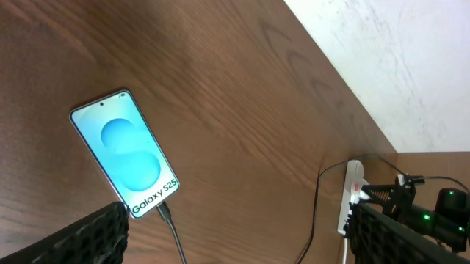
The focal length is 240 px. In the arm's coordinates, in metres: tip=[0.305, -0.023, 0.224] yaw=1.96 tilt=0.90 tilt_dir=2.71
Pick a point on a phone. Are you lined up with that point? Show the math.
Phone: pixel (108, 121)
Where the gripper would land, going straight down: (95, 177)
Offset right in the picture ≈ 0.006 m
Offset up in the picture ≈ 0.063 m
Picture right, in the arm's axes = (cos(yaw), sin(yaw)) = (cos(1.96), sin(1.96)) = (-0.379, 0.925)
Picture up, in the arm's axes = (-sin(yaw), cos(yaw)) = (-0.925, -0.379)
Move = offset right * picture right + offset up * picture up = 0.006 * (-0.379, 0.925) + 0.063 * (-0.925, -0.379) = (-0.061, -0.018) m
Target = tip + move = (0.305, -0.023) + (-0.061, -0.018) = (0.244, -0.041) m
Length of the move = sqrt((-0.061)^2 + (-0.018)^2) = 0.064 m
Lined up (within 0.02 m)? 0.064 >= 0.02, so no
